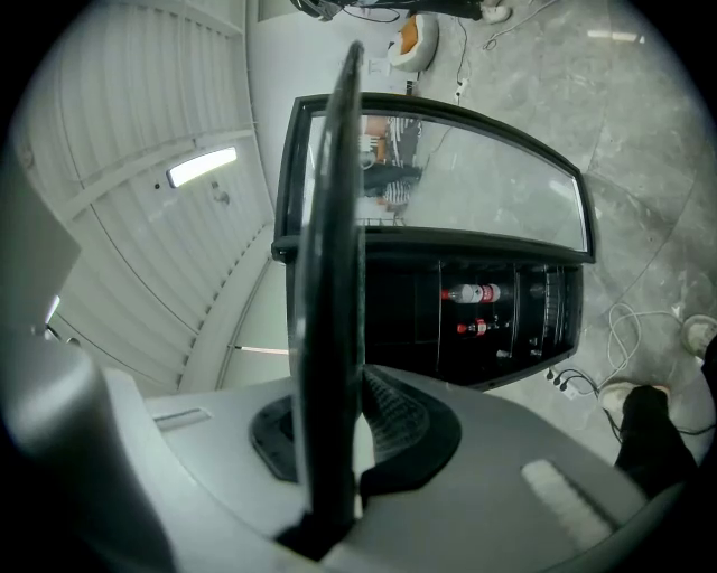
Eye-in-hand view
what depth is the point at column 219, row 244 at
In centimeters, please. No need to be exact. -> 206 cm.
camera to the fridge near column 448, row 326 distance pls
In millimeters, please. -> 538 mm.
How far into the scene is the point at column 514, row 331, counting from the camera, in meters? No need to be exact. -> 0.43 m.
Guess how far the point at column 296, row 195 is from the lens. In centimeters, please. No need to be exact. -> 29 cm.
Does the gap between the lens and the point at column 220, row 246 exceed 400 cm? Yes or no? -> No.
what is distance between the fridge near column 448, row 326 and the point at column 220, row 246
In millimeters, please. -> 2965 mm.
